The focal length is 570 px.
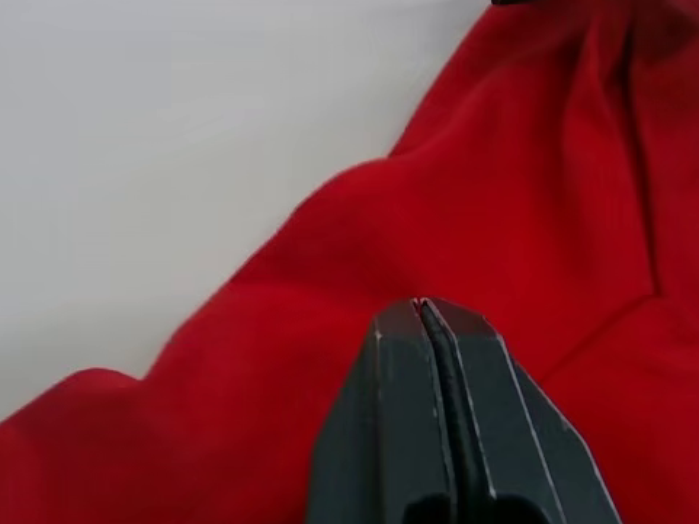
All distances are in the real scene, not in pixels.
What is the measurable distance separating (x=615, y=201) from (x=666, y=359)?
0.171ft

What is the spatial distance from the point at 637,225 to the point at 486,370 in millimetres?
108

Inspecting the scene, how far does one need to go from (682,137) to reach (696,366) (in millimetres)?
96

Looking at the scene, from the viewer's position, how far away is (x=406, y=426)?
61 mm

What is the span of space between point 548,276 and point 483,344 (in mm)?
75

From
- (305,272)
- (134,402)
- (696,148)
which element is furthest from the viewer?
(696,148)

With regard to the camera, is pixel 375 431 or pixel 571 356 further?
pixel 571 356

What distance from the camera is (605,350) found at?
0.124 meters

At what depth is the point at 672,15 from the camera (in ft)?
0.767

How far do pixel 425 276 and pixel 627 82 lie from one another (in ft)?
0.429

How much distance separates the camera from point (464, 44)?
218 millimetres

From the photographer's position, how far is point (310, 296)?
11.9 cm

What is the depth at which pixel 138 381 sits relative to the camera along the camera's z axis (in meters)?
0.102

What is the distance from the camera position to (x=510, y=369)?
69 millimetres

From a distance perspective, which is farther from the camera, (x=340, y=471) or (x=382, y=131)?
(x=382, y=131)

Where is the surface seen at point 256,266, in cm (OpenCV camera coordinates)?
(-2.1, 0.1, 12.9)

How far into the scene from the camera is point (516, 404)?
0.211 feet

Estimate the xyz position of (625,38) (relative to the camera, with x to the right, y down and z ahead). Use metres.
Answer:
(0.106, -0.086, 0.218)

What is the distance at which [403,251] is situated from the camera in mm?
131

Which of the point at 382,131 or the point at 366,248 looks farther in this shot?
the point at 382,131

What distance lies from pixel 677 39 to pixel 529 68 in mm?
76

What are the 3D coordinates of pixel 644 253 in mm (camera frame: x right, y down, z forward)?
(77, -2, 148)

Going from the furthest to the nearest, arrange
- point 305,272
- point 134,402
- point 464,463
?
point 305,272
point 134,402
point 464,463
